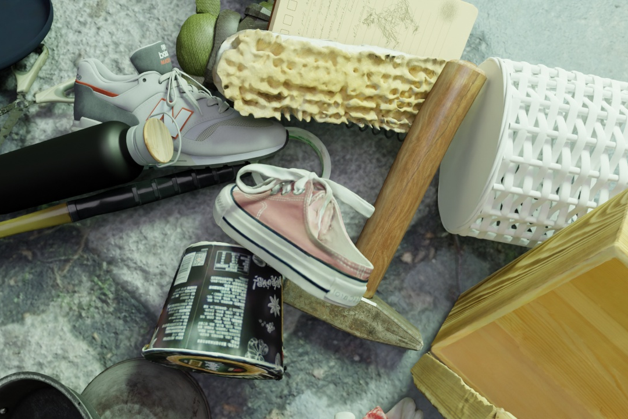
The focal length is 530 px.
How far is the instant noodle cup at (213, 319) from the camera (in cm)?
52.6
